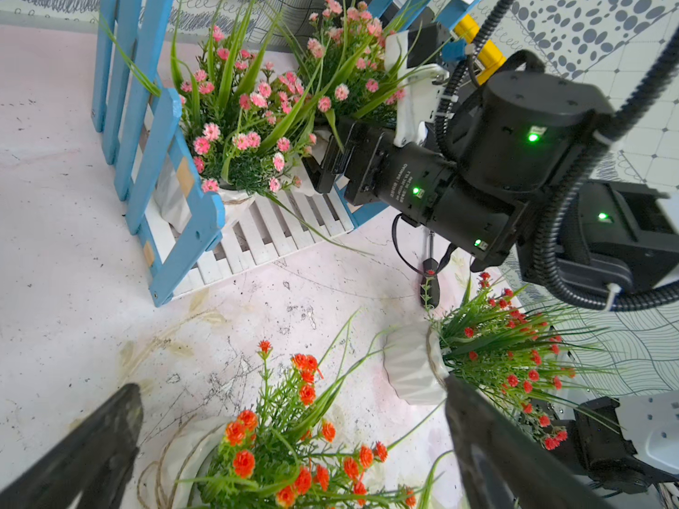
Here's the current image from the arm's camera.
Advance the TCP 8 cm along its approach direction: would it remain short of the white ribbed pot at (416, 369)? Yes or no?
yes
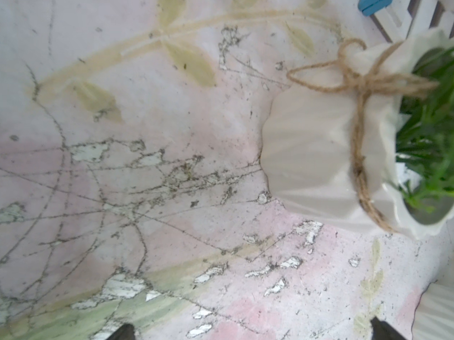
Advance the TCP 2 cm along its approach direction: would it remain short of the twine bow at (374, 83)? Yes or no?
yes
